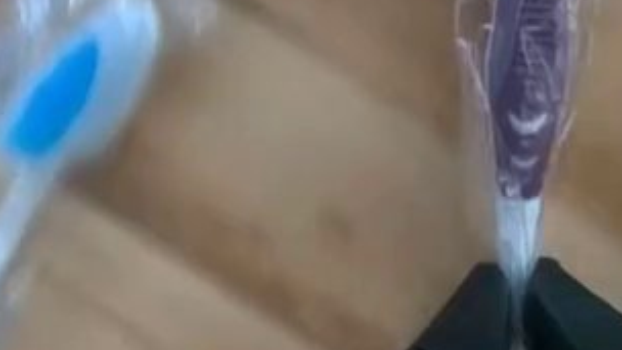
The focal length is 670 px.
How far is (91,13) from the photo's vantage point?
0.343 feet

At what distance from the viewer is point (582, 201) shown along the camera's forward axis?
93 mm

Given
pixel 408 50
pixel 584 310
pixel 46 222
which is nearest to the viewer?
pixel 584 310

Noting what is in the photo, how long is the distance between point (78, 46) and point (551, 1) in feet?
0.224

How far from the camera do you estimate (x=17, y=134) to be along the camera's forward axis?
11.0cm

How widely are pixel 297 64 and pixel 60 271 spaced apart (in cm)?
5.5

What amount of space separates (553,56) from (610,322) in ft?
0.122

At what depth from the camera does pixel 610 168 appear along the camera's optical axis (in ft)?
0.298

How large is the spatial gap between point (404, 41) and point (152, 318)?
6.3 cm

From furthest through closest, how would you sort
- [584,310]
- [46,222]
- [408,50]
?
[46,222] → [408,50] → [584,310]

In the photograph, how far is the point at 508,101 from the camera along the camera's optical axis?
91 mm

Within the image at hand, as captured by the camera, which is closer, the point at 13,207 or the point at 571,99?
the point at 571,99

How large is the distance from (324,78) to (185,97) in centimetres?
2.3

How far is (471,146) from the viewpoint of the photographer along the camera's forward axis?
9.7 centimetres

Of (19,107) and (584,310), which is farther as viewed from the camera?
(19,107)

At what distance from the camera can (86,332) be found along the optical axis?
0.410 ft

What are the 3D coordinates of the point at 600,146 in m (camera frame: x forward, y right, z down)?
(0.091, 0.042, -0.004)

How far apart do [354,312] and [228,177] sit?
3.0 centimetres

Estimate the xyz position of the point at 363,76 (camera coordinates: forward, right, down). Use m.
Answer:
(0.101, 0.008, -0.015)

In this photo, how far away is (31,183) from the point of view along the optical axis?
12.2 centimetres

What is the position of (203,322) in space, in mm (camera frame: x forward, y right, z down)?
(117, -17, 25)

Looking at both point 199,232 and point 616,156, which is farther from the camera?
point 199,232

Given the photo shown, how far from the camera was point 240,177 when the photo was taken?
0.364 ft
